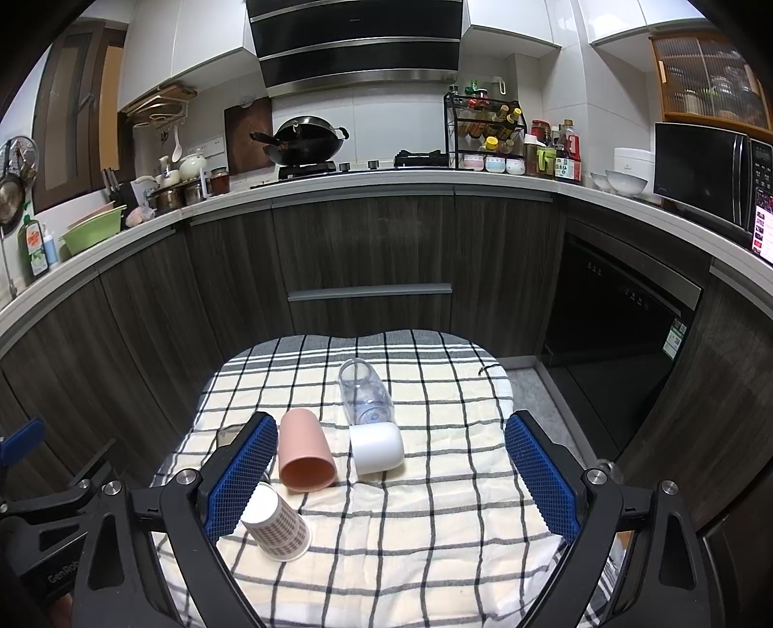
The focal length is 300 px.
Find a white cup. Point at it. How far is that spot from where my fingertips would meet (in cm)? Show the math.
Where the fingertips would meet: at (392, 413), depth ≈ 12.9 cm
White cup: at (377, 448), depth ≈ 34.8 cm
Forward = object depth - fingertip depth = 34.8 - 12.9 = 21.9 cm
Right of the fingertips ≈ -1.7 cm
Down from the fingertips ≈ 10.9 cm
Straight-line distance = √(forward² + right² + down²) = √(21.9² + (-1.7)² + 10.9²) = 24.5 cm
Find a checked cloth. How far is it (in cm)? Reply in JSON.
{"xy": [435, 522], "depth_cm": 30.4}
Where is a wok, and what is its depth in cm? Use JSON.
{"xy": [309, 145], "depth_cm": 92.1}
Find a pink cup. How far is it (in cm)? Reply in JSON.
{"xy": [305, 457], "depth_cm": 31.9}
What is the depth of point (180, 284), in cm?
88.8
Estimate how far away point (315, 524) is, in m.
0.30
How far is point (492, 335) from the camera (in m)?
1.13
